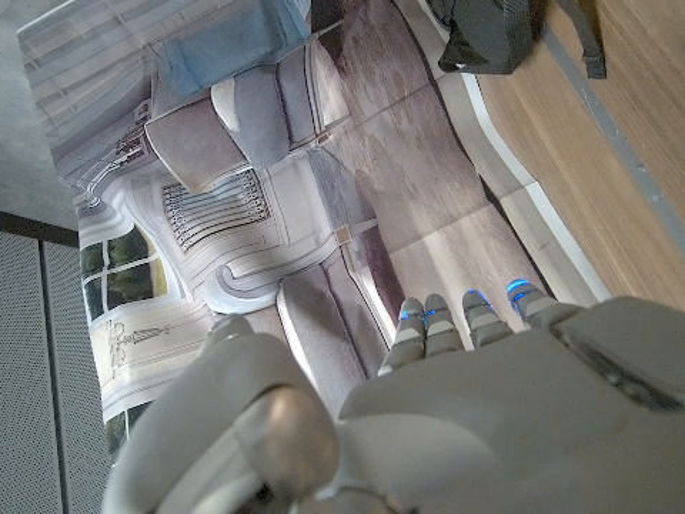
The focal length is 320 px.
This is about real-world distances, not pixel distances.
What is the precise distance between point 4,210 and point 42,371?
608mm

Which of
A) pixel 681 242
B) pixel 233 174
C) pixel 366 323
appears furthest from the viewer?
pixel 233 174

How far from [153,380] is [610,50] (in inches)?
29.43

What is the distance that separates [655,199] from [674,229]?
25mm

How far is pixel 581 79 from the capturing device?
10.89 inches

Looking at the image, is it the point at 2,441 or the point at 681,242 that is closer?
the point at 681,242

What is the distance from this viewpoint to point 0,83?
92.2 centimetres

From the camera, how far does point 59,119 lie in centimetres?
86.5

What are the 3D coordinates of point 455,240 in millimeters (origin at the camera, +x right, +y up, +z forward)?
(163, 21, 447)

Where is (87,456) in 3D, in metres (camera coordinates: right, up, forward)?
(-0.885, -0.640, 1.118)

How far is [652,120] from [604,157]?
65 millimetres

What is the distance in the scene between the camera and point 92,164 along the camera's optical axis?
732mm

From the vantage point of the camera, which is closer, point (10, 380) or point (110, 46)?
point (110, 46)

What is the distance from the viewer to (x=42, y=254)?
135.4 centimetres

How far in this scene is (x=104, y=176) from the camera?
0.693 meters

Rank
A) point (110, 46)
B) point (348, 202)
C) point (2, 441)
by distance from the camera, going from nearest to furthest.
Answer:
point (348, 202), point (110, 46), point (2, 441)

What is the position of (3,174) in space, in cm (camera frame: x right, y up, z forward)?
(-116.4, 25.6, 116.3)

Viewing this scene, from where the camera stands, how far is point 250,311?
0.566 m

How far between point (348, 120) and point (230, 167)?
24.5cm

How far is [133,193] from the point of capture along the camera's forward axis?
0.662m

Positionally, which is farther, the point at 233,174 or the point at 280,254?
the point at 233,174

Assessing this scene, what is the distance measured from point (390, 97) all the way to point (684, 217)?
42.7 cm

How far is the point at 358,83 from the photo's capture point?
0.558 metres
